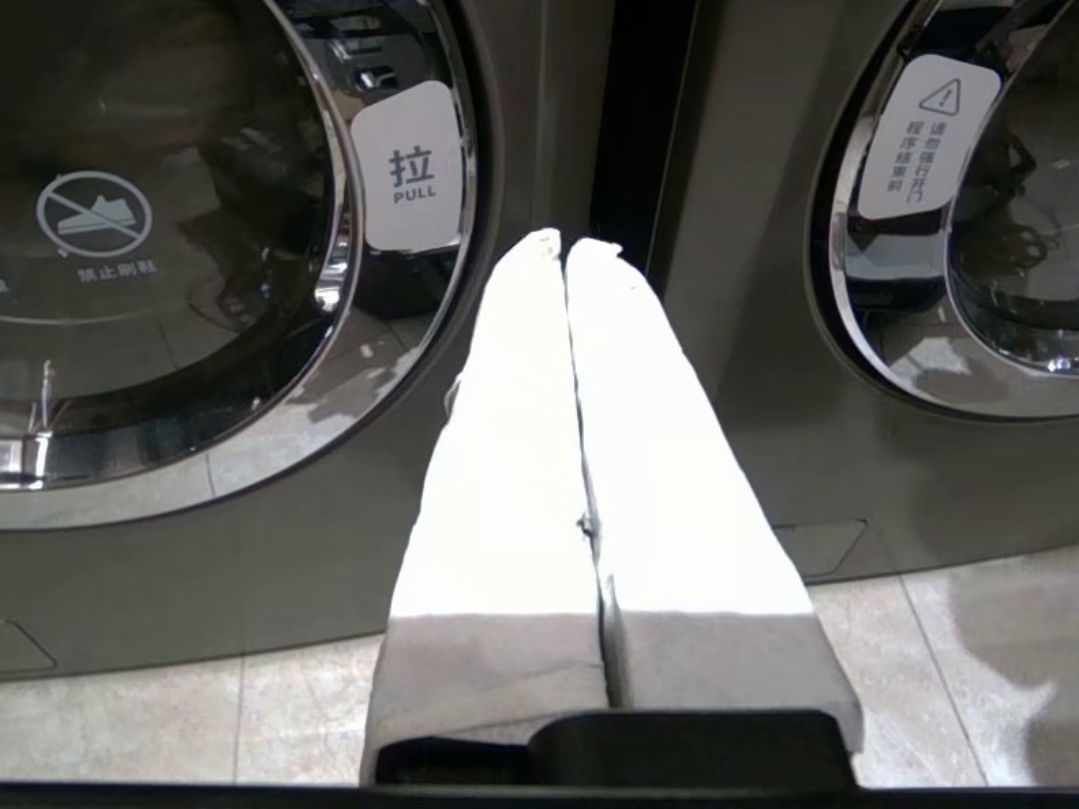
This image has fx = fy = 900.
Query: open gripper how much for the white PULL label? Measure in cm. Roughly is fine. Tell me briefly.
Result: Side to side, the width of the white PULL label is about 5 centimeters.
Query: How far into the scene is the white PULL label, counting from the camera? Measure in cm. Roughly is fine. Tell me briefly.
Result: The distance from the camera to the white PULL label is 44 centimeters.
